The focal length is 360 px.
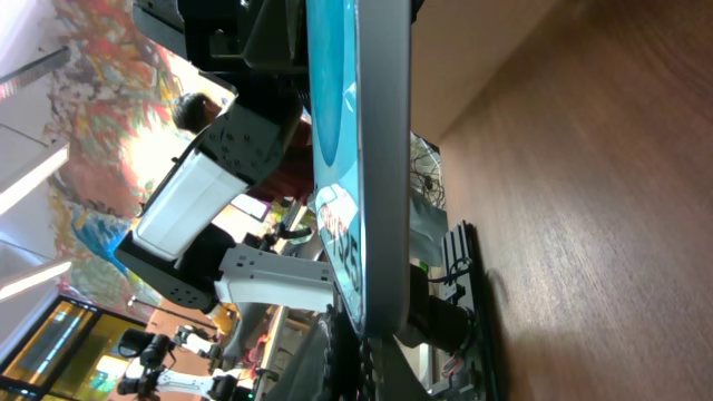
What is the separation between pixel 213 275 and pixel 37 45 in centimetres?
280.1

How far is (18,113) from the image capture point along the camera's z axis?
8.337ft

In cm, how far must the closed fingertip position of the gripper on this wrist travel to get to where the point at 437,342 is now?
41.3

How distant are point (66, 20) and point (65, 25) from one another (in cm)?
3.0

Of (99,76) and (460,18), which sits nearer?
(460,18)

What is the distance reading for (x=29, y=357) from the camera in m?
3.60

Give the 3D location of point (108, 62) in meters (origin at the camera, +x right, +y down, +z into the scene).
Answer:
(-1.573, -0.877, 2.299)

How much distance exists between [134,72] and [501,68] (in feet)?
7.81

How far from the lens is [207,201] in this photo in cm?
34.1

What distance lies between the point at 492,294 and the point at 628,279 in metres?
0.19

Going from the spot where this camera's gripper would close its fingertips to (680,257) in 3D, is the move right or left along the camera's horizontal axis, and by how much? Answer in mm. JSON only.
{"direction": "right", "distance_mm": 292}

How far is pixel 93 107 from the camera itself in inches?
98.26

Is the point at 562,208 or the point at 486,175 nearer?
the point at 562,208

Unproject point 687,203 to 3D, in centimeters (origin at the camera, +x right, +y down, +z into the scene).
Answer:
(31.2, 0.4, 33.4)

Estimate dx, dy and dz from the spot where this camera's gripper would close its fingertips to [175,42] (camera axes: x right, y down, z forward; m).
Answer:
(-0.119, -0.140, 0.146)

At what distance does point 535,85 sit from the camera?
648 mm

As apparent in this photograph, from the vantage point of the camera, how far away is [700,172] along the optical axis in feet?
1.10

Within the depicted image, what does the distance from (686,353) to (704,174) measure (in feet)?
0.54

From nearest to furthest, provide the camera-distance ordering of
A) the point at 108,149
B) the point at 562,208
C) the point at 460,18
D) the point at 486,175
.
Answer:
1. the point at 562,208
2. the point at 486,175
3. the point at 460,18
4. the point at 108,149

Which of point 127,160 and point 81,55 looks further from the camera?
point 127,160

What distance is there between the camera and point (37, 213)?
10.347ft

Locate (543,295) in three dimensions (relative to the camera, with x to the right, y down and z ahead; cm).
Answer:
(22.9, 11.6, 43.5)

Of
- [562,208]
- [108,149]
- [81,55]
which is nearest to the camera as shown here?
[562,208]

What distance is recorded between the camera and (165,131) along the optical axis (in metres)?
2.55

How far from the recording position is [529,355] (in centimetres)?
41.4

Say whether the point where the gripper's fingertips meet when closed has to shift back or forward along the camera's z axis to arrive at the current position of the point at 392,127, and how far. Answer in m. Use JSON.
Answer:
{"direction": "back", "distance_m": 0.035}

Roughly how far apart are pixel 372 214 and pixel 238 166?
0.846 ft
